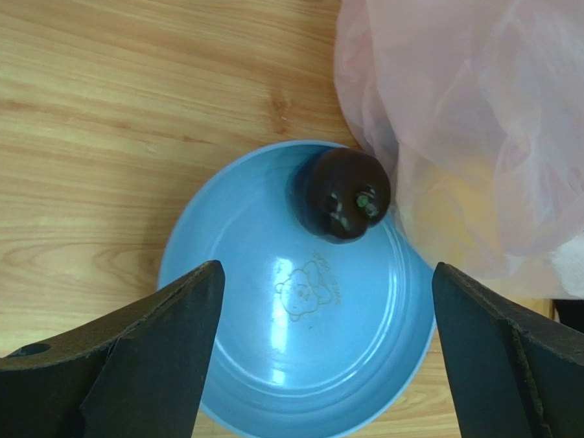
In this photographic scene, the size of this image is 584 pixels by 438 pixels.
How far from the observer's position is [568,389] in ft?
0.203

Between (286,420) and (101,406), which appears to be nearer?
(101,406)

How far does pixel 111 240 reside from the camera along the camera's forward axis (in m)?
0.262

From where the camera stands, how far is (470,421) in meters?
0.106

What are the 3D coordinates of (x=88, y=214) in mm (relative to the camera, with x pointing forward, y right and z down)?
(258, -119, -3)

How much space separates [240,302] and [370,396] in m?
0.116

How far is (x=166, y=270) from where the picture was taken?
0.815ft

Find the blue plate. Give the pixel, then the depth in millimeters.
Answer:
(299, 372), 294 millimeters

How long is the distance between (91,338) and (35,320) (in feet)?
0.638

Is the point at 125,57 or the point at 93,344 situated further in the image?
the point at 125,57

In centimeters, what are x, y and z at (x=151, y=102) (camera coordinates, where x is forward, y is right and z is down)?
(27.4, -8.8, -7.4)

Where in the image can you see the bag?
(533,110)

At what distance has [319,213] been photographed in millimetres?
254

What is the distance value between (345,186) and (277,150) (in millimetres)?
54

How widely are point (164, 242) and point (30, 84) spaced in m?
0.116

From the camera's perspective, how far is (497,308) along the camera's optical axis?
97 millimetres

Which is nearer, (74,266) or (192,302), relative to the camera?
(192,302)

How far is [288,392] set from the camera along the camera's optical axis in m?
0.289

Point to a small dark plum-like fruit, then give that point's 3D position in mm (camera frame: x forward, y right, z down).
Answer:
(344, 193), at (251, 32, -15)

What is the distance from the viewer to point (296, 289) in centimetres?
29.7
